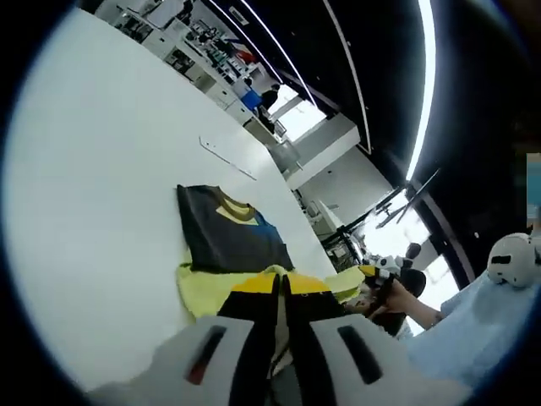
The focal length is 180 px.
In this picture, how far from the camera is the garment near x=230, y=244? Answer in a sentence. Its depth is about 0.318 meters.
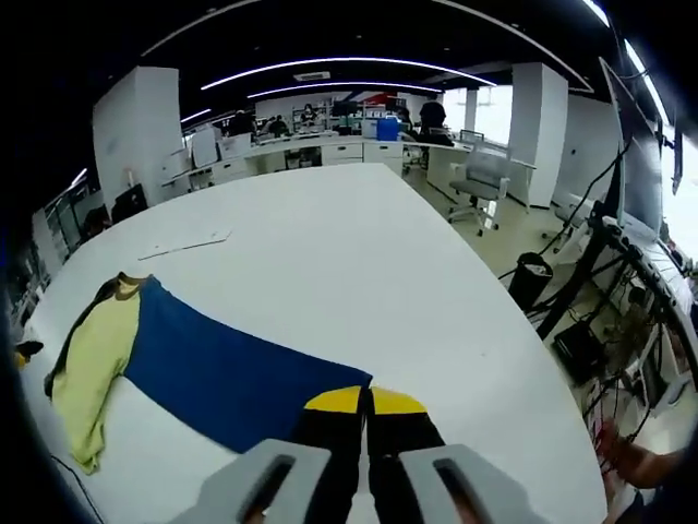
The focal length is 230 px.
In this picture, how far from the camera is the blue sleeve near x=235, y=377? Answer in a sentence. Its depth is about 0.176 meters.
